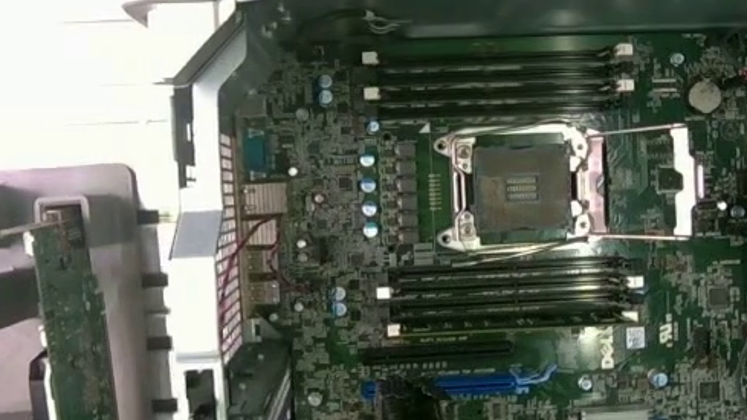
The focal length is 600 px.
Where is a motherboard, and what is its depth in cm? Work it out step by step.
Location: (506, 220)
Opposite edges: (243, 266), (743, 266)
Span in the image = 743 - 243 = 500 px
Real span: about 30.2 cm
Distance = focal length * real span / span in the image = 600 * 30.2 / 500 = 36.2 cm
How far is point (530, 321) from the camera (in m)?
0.36
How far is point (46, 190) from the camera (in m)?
0.37
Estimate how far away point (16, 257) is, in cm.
36.6
